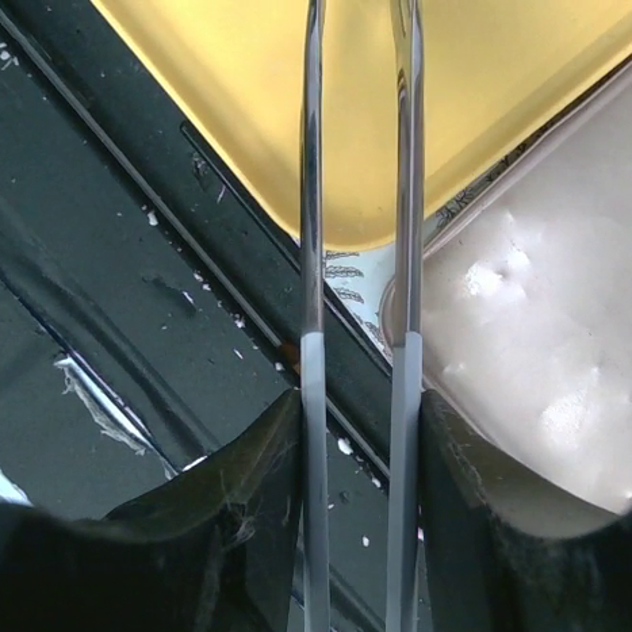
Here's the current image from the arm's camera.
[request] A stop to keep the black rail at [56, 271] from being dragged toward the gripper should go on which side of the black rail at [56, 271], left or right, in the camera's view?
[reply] Right
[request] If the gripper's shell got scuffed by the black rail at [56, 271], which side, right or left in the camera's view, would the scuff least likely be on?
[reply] Right
